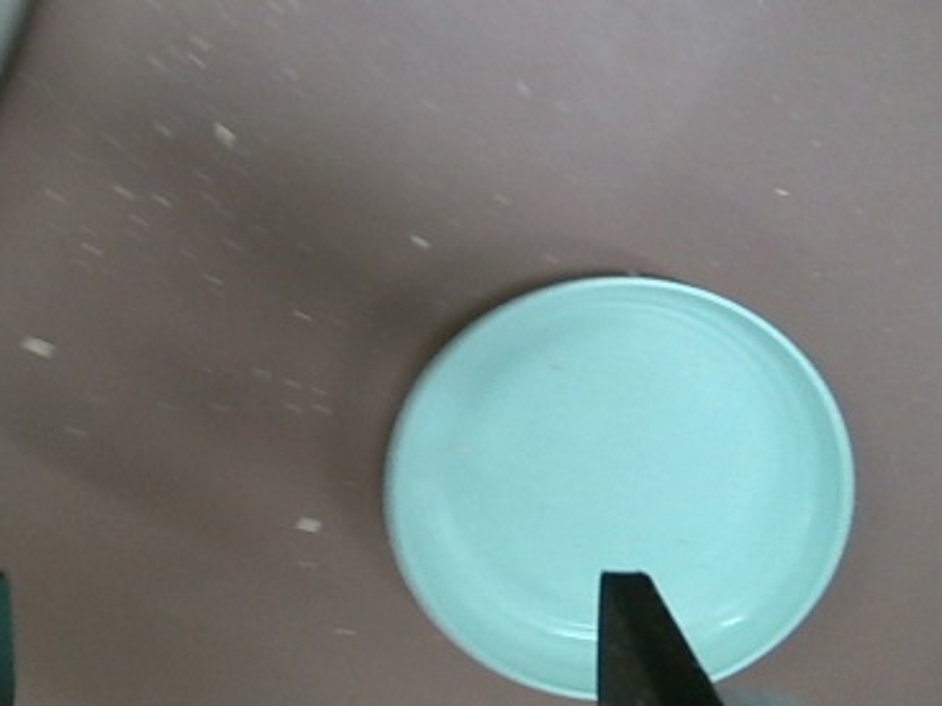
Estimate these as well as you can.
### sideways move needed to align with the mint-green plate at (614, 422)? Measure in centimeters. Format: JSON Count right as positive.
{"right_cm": 11.9}

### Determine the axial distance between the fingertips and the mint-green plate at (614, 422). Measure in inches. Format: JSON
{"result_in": 10.9}

